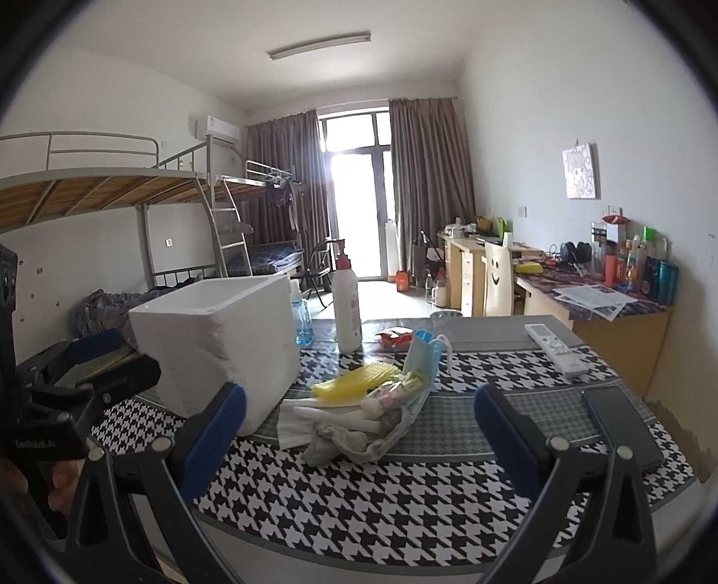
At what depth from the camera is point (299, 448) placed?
0.273 meters

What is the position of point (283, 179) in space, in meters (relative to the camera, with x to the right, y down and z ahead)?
(-0.918, -1.538, 2.995)

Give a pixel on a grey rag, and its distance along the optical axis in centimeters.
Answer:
(341, 443), 24.1 centimeters

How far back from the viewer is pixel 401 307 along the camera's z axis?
295.8cm

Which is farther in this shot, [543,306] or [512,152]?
[512,152]

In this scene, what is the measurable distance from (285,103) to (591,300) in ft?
15.055

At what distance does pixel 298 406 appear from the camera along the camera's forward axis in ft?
1.043

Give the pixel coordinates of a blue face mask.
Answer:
[420,357]

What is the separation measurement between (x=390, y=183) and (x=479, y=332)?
372.1cm

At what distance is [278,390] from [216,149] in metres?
4.038

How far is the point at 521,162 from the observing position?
5.702ft

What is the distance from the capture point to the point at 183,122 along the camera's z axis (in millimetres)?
2280

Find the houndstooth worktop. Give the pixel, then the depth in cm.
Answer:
(404, 490), 21.0 cm

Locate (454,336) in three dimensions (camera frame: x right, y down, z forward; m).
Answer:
(0.185, 0.058, 0.514)

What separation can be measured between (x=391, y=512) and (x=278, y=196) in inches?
126.70

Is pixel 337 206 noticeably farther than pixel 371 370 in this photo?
Yes

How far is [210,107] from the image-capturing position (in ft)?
8.742

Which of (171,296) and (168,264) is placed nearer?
(171,296)

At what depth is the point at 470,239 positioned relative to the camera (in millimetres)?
2426

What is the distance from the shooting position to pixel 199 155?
2.668m
